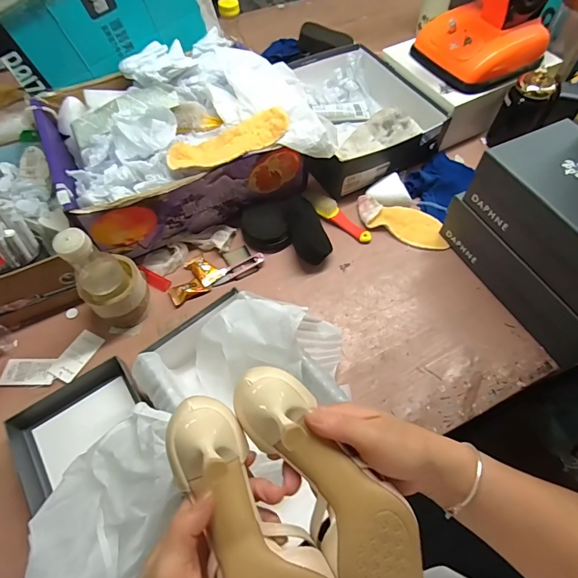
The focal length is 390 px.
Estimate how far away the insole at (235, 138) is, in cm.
62.3
